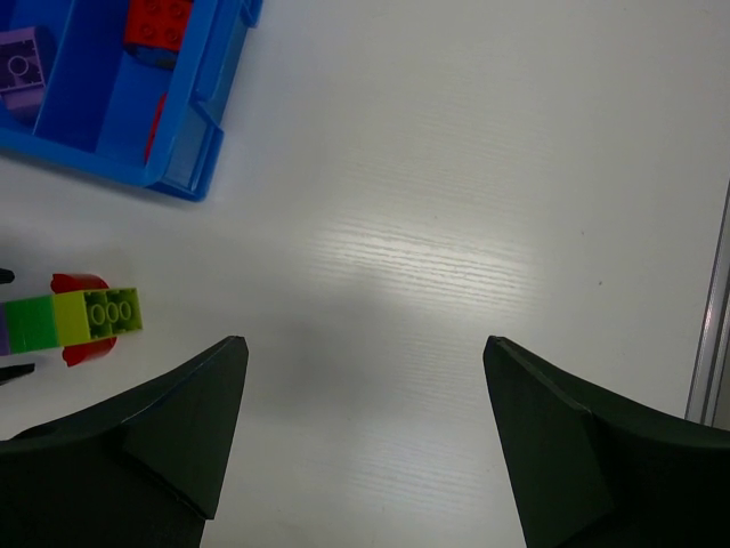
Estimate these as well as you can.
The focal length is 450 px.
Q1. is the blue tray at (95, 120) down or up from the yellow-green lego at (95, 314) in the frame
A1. up

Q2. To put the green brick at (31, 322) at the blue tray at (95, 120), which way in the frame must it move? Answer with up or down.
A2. up

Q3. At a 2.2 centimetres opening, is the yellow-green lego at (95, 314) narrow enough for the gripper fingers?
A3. No.

